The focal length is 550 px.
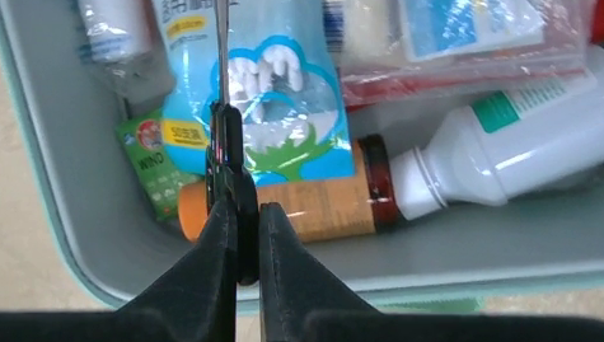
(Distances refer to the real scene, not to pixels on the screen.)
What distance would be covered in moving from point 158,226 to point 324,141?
0.379 feet

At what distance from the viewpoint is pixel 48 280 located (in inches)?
13.55

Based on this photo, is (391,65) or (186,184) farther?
(186,184)

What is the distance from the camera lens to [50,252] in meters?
0.338

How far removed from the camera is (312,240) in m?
0.251

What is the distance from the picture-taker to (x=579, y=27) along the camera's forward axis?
8.11 inches

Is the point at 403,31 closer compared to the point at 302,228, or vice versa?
the point at 403,31

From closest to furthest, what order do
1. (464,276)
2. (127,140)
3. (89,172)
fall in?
1. (464,276)
2. (89,172)
3. (127,140)

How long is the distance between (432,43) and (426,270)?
8.7 centimetres

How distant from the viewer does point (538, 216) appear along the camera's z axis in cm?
24.1

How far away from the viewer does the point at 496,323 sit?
35 mm

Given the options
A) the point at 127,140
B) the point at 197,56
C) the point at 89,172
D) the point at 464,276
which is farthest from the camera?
the point at 127,140

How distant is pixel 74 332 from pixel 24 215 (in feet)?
1.119

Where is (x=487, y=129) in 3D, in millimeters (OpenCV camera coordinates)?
(73, -17, 226)

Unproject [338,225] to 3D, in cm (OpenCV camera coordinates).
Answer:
(1.5, 2.4, 24.3)

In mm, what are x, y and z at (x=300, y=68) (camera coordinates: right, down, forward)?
(-1, -42, 226)

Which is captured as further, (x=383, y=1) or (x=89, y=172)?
(x=89, y=172)

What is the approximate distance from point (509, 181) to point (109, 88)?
190 mm

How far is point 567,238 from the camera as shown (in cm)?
21.9

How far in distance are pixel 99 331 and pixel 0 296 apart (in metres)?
0.380

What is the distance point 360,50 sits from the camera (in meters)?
0.232

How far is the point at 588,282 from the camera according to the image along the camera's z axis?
7.88 inches

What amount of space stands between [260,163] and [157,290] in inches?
6.10
